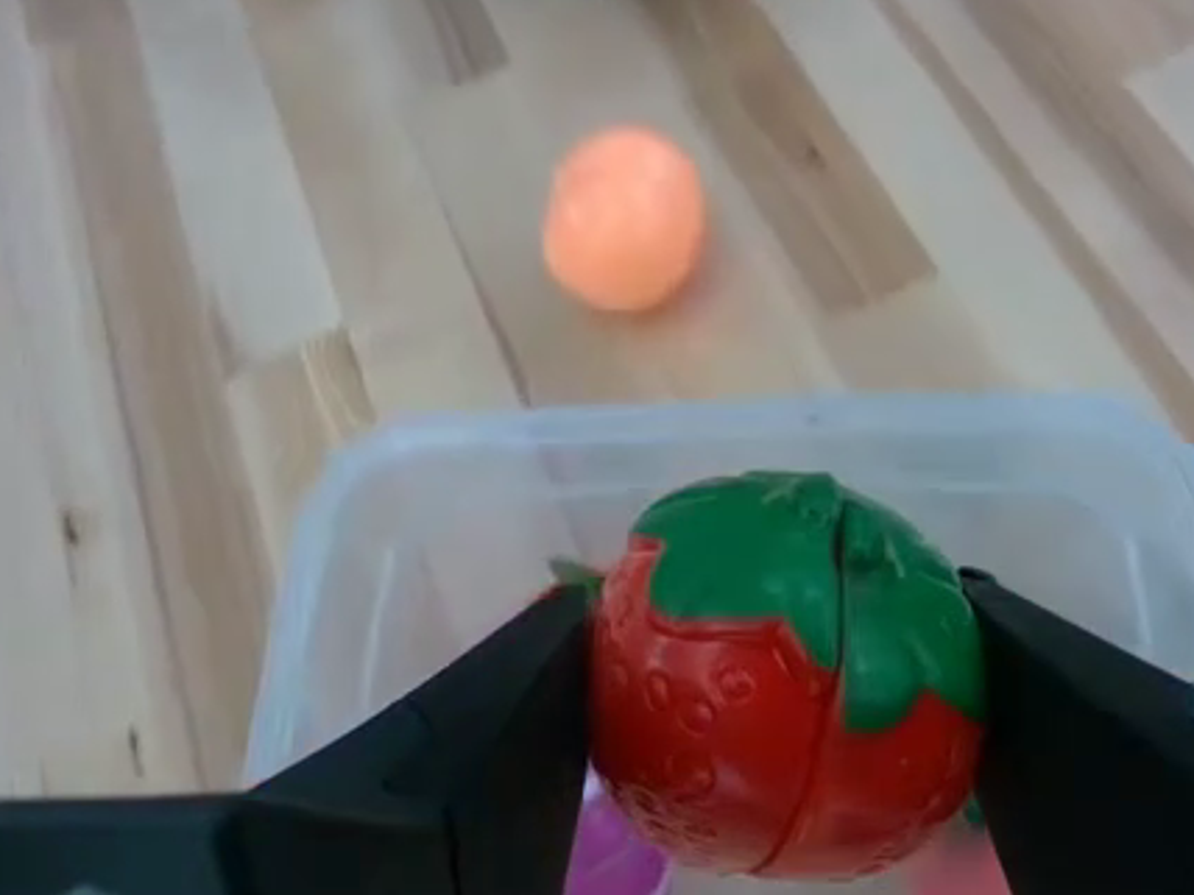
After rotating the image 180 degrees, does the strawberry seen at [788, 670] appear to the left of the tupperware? Yes.
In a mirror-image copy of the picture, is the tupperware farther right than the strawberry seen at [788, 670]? Yes.
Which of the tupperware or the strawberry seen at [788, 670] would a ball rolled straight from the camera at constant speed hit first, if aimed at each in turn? The strawberry.
